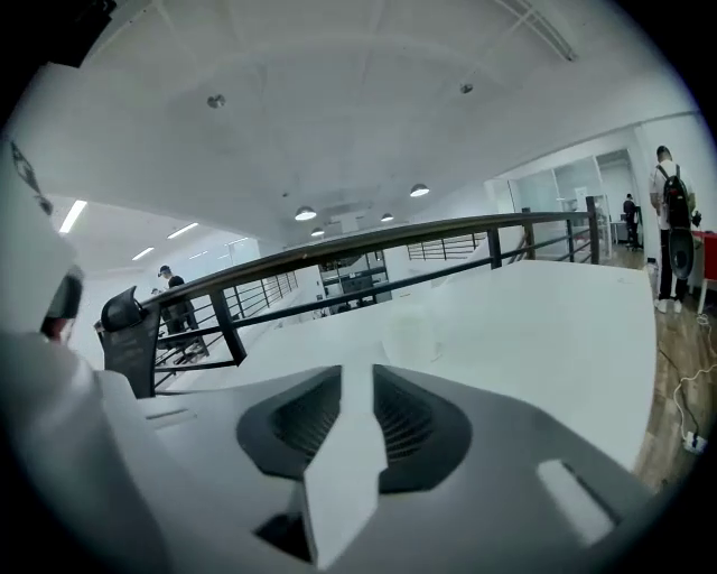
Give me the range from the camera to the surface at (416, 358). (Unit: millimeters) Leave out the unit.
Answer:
223
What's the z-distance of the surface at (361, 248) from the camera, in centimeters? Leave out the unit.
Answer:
66.6
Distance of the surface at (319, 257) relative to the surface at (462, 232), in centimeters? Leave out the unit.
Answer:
68.0
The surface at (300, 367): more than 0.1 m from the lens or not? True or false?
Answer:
true
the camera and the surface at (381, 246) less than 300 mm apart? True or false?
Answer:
false
